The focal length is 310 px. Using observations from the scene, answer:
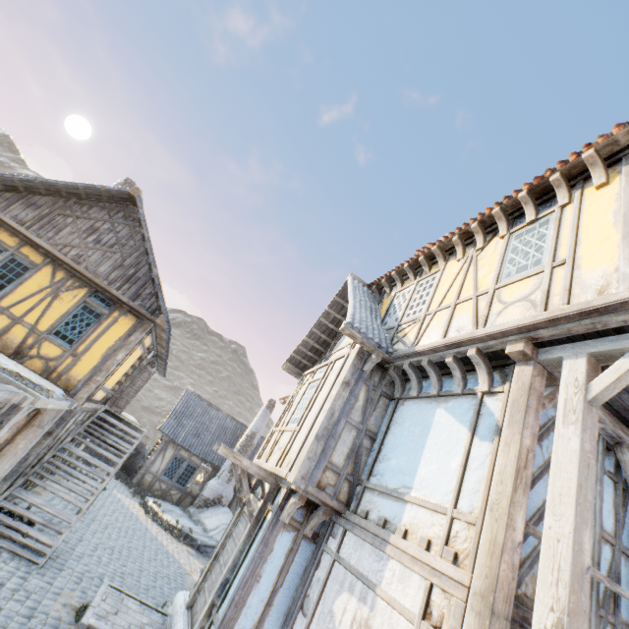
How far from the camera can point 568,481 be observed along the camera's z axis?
306 cm

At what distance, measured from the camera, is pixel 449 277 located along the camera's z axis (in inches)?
266

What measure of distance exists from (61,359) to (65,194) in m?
5.02

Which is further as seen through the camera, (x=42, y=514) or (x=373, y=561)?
(x=42, y=514)

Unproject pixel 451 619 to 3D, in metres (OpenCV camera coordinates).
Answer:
(1.43, 3.18, 3.27)

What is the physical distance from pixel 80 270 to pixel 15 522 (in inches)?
254

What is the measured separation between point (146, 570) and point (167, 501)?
29.5ft

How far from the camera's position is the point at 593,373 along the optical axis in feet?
11.9

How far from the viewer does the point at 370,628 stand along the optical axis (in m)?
3.98

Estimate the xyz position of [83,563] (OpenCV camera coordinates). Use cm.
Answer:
(-597, 643, 812)

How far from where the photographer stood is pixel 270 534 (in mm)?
5660

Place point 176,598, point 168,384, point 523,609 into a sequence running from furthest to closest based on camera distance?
point 168,384 > point 176,598 > point 523,609

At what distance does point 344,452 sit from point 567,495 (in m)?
3.66

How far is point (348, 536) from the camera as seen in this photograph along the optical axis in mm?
5289

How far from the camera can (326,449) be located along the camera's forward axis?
5.89m

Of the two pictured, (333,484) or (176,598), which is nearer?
(333,484)

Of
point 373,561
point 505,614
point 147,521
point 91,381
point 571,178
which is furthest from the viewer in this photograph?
point 147,521

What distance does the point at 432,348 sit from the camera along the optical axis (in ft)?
18.3

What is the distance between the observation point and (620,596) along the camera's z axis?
4.15m

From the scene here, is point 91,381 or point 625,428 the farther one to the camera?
point 91,381

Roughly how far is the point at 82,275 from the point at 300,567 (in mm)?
9667

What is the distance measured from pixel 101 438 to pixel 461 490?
1125cm

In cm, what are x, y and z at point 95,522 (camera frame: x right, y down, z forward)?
(-752, 715, 1081)
